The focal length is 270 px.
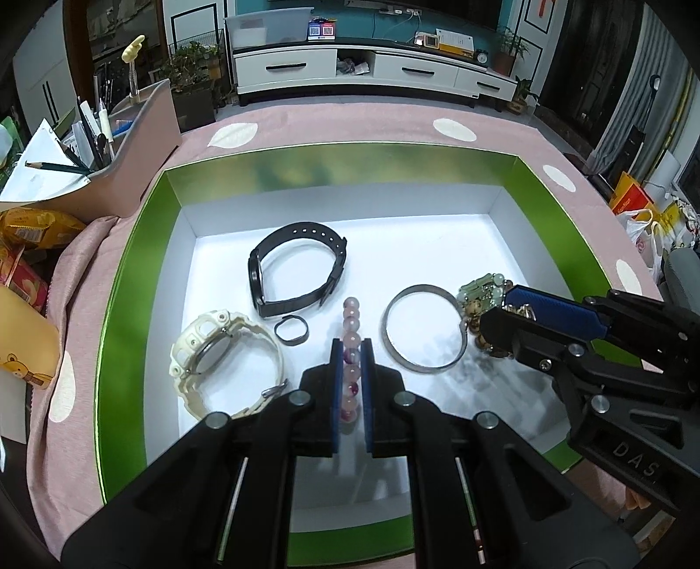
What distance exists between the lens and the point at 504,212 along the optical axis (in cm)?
21.1

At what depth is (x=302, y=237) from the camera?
0.19 metres

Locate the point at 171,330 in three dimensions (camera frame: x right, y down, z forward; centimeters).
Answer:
(-11.2, 3.3, 14.0)

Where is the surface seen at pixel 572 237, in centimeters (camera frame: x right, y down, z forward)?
(15.4, -2.8, 13.8)

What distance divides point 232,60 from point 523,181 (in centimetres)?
168.2

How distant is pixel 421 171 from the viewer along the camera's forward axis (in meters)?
0.18

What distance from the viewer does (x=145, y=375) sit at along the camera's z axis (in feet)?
0.34

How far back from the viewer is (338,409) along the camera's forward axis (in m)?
0.08

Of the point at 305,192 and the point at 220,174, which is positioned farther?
the point at 305,192

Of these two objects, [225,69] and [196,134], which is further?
[225,69]

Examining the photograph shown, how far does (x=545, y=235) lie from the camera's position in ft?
0.54

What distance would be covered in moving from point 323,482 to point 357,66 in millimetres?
1881

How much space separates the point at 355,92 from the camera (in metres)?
1.43

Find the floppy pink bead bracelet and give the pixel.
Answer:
(351, 346)

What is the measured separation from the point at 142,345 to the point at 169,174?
0.11m

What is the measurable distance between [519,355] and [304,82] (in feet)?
5.67

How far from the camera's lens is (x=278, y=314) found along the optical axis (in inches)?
6.10

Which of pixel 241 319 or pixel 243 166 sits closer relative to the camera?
pixel 241 319
